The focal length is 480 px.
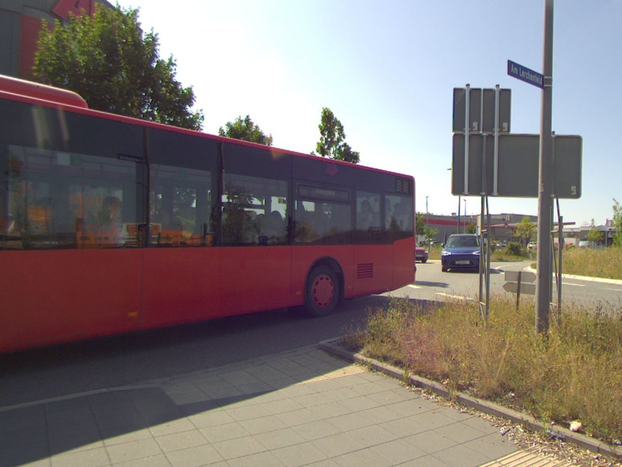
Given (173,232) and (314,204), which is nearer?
(173,232)

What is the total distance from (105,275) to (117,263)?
0.19 metres

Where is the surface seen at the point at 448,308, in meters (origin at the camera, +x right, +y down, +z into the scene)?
(1.76, 0.92, 6.02)

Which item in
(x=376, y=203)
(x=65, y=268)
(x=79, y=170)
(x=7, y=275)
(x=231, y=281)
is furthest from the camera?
(x=376, y=203)

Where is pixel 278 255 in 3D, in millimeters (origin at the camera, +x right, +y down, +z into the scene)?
(-510, 337, 8001)

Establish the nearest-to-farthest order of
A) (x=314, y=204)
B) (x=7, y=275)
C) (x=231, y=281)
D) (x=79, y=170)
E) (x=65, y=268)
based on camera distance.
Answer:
(x=7, y=275), (x=65, y=268), (x=231, y=281), (x=79, y=170), (x=314, y=204)

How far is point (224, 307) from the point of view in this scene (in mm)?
7205

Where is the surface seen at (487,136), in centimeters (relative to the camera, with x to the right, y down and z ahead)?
(260, -137, 683)

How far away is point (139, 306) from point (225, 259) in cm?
139

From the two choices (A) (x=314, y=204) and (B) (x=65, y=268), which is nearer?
(B) (x=65, y=268)

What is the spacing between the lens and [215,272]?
713cm

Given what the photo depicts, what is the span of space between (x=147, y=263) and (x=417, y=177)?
278 inches

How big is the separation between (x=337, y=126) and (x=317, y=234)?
10696mm

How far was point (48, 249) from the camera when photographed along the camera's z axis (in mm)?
5543

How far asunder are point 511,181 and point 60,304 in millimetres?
5955

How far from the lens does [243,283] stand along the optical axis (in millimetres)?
7507

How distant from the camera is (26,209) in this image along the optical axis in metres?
7.34

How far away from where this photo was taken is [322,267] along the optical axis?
355 inches

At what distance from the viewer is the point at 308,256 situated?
856cm

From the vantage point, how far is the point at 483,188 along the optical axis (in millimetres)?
6765

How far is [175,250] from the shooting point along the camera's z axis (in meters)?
6.66

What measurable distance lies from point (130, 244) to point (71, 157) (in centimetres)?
222

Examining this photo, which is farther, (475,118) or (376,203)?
(376,203)
